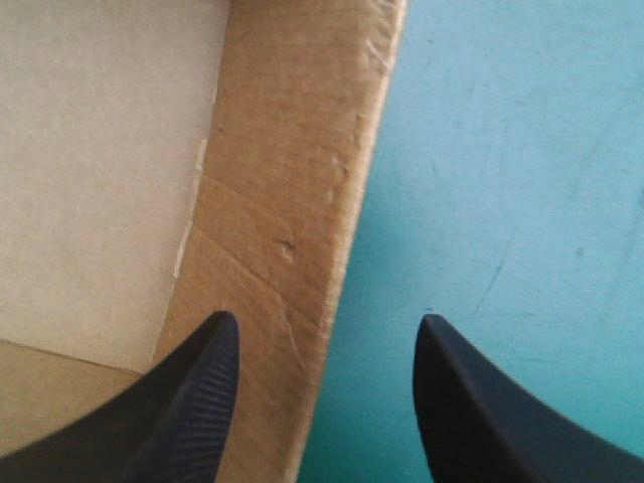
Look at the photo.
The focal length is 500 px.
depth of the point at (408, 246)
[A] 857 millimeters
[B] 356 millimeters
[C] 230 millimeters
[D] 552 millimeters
C
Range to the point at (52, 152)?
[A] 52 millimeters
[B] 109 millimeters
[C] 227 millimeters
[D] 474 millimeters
C
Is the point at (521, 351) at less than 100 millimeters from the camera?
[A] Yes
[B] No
B
